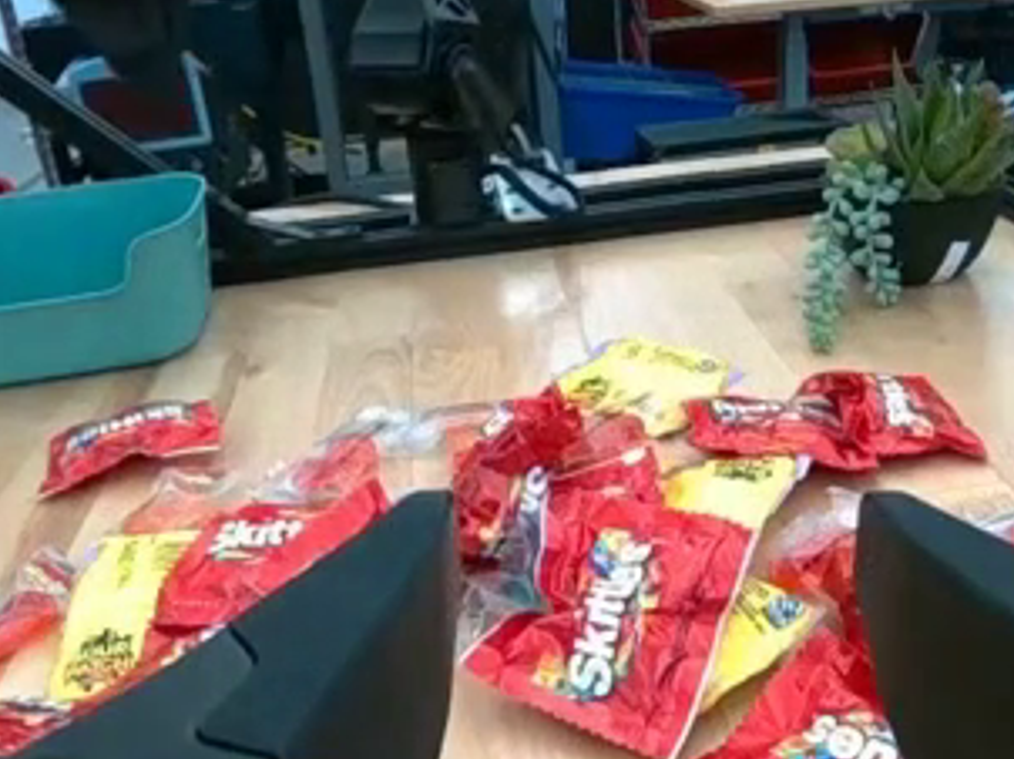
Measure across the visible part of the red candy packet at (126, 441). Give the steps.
True size ≈ 7.7 cm
Opposite edges: (47, 463), (215, 417)
Size in pixels = √((215 - 47)² + (463 - 417)²) = 174 px
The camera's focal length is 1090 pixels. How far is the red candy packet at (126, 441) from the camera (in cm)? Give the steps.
Depth = focal length × true size / size in pixels = 1090 × 7.7 / 174 = 48.2 cm
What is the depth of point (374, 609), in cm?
7.7
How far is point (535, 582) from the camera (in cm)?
35.2
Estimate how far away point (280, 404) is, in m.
0.555
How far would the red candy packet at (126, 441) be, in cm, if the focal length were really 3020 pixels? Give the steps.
Depth = focal length × true size / size in pixels = 3020 × 7.7 / 174 = 133.6 cm
